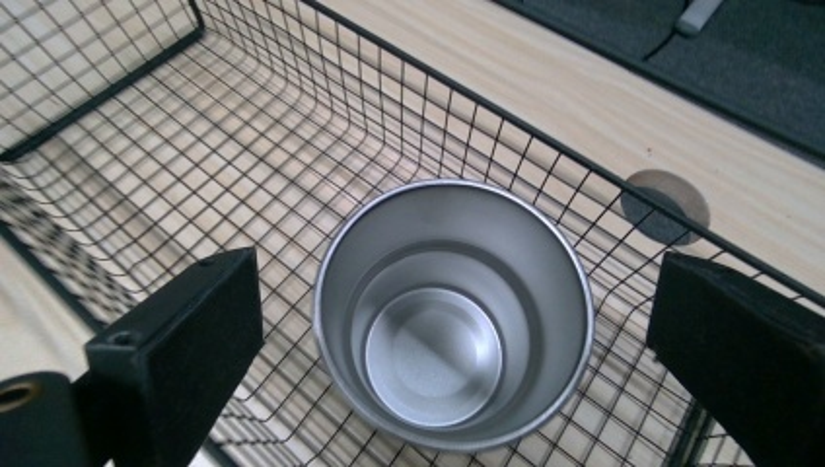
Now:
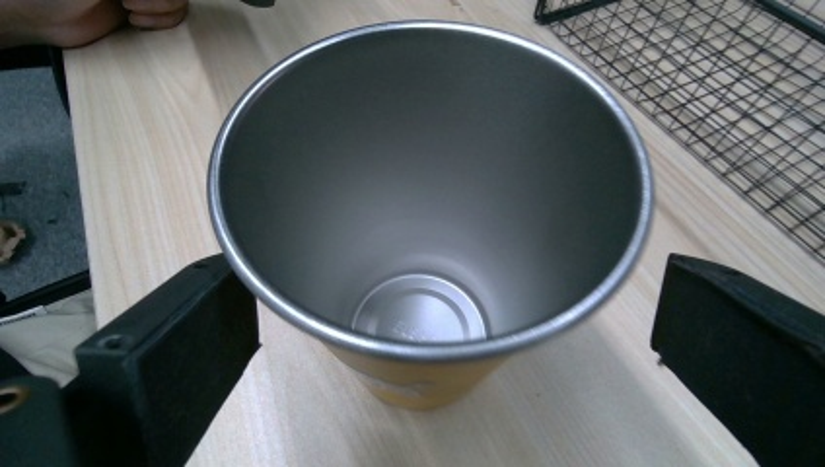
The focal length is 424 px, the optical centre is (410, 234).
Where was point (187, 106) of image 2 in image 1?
out of view
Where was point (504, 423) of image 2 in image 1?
out of view
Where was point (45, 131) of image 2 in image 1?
out of view
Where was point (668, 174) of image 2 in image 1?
hidden
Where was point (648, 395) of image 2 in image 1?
out of view
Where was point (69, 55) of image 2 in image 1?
out of view
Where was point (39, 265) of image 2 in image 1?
out of view
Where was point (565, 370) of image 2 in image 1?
out of view
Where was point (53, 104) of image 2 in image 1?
out of view
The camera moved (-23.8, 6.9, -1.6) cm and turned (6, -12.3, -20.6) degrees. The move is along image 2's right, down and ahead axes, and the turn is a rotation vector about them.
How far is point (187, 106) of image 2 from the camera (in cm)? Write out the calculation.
Match in image 1: out of view, so can't triangulate
Depth ≈ 25.1 cm
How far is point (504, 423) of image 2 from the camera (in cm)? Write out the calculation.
Match in image 1: out of view, so can't triangulate
Depth ≈ 16.1 cm
